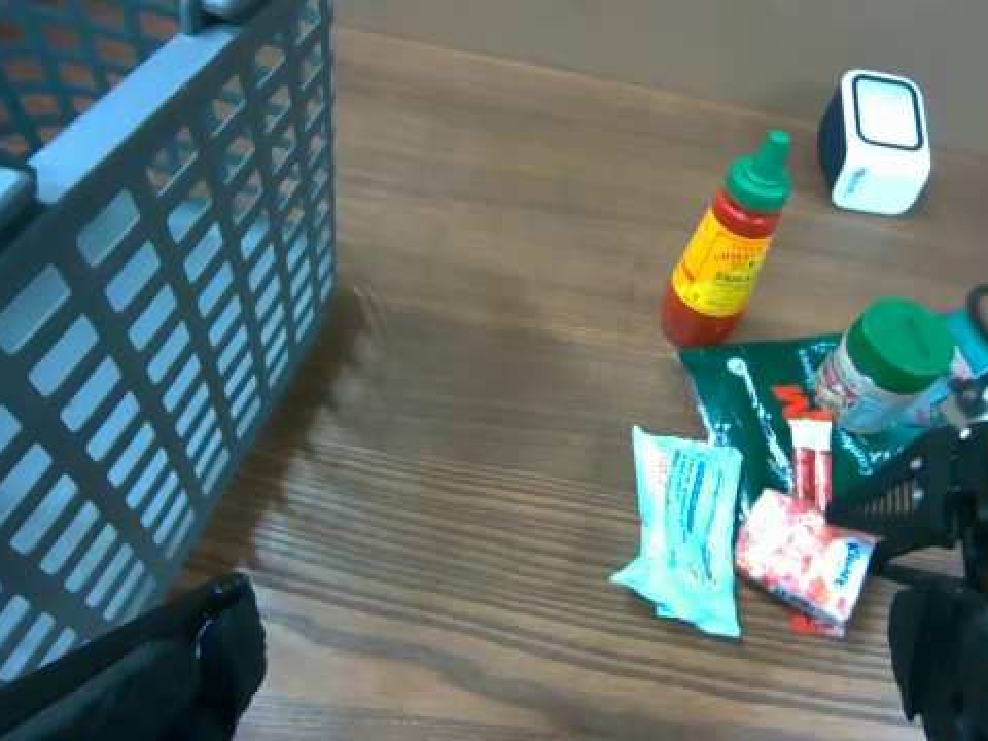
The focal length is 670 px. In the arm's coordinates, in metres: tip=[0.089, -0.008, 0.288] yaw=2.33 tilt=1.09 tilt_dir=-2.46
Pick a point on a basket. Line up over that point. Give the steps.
Basket: pixel (128, 223)
Where the gripper would land: below the picture
Error right in the picture ≈ -0.150 m
Error up in the picture ≈ 0.147 m
Picture right, in the arm's axes = (cos(yaw), sin(yaw)) = (cos(2.33), sin(2.33)) = (-0.688, 0.725)
Picture up, in the arm's axes = (-sin(yaw), cos(yaw)) = (-0.725, -0.688)
Move = error right * picture right + error up * picture up = -0.150 * (-0.688, 0.725) + 0.147 * (-0.725, -0.688) = (-0.003, -0.210) m
New position = tip + move = (0.089, -0.008) + (-0.003, -0.210) = (0.086, -0.218) m
Distance to move = sqrt((-0.003)^2 + (-0.210)^2) = 0.210 m
Lined up already (within 0.02 m)? 0.210 >= 0.02, so no
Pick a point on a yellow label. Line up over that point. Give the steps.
Yellow label: pixel (715, 276)
Where the gripper would land: below the picture
Error right in the picture ≈ 0.125 m
Error up in the picture ≈ 0.302 m
Picture right, in the arm's axes = (cos(yaw), sin(yaw)) = (cos(2.33), sin(2.33)) = (-0.688, 0.725)
Picture up, in the arm's axes = (-sin(yaw), cos(yaw)) = (-0.725, -0.688)
Move = error right * picture right + error up * picture up = 0.125 * (-0.688, 0.725) + 0.302 * (-0.725, -0.688) = (-0.305, -0.117) m
New position = tip + move = (0.089, -0.008) + (-0.305, -0.117) = (-0.216, -0.125) m
Distance to move = sqrt((-0.305)^2 + (-0.117)^2) = 0.327 m
Lined up already (within 0.02 m)? 0.327 >= 0.02, so no
